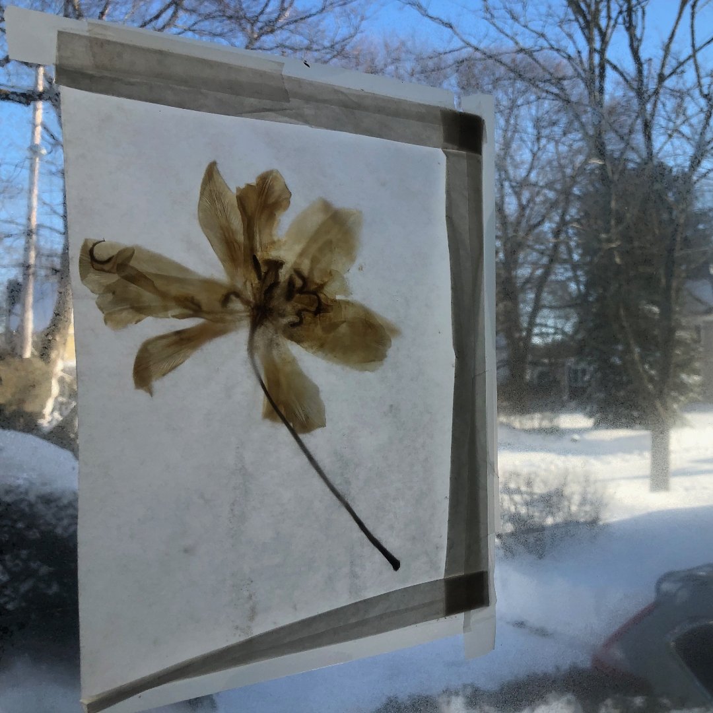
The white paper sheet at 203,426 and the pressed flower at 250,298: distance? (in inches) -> It's about 2.3 inches.
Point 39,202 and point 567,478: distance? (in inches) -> It's about 11.3 inches.
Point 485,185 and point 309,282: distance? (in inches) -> It's about 4.4 inches.
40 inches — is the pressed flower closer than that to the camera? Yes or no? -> yes
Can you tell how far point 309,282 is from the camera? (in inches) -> Roughly 15.3 inches.
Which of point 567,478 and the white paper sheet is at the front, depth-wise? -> The white paper sheet is closer to the camera.
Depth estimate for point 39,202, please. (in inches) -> I'd estimate 14.4 inches.
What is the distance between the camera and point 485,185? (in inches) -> Point 485,185 sits about 17.1 inches away.
